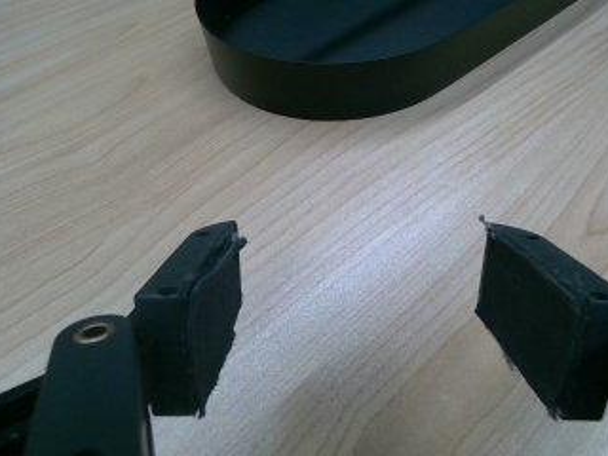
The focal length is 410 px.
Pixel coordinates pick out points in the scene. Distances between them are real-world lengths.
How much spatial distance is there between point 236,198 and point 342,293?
6.3 centimetres

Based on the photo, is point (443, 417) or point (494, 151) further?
point (494, 151)

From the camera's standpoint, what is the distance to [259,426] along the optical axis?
0.405 feet

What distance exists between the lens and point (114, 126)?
214 millimetres

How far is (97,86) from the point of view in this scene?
23.6cm

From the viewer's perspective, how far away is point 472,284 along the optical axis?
142 millimetres

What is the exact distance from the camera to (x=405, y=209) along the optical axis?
163 millimetres

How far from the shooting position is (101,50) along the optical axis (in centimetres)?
25.9

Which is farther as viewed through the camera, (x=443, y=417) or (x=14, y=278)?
(x=14, y=278)

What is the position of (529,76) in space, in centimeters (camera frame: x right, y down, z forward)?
(11.4, -7.6, 20.3)

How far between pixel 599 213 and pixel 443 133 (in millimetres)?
71

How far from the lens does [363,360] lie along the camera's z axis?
13.1 centimetres

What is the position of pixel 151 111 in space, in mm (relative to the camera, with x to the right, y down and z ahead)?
(-79, -61, 218)

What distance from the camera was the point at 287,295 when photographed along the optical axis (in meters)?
0.148

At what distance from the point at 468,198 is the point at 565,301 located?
0.100 meters

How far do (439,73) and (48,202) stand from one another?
0.190 m

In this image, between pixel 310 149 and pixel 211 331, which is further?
pixel 310 149
